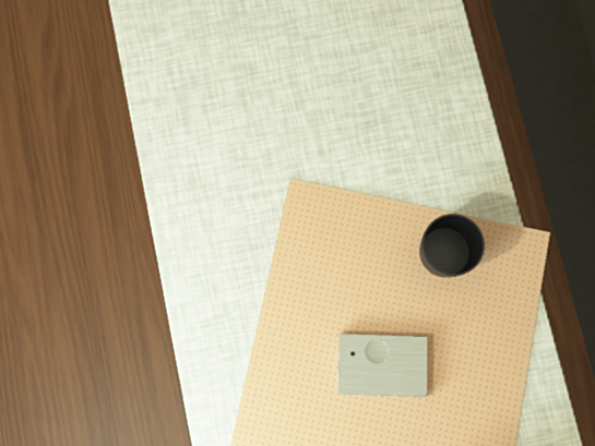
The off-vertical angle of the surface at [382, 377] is 90 deg.
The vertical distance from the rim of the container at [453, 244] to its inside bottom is 78 mm.
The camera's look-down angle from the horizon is 81 deg.
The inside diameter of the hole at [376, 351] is 32 mm.
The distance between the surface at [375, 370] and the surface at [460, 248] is 204 mm.
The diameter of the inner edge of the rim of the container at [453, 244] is 75 mm.
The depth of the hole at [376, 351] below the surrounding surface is 7 mm.
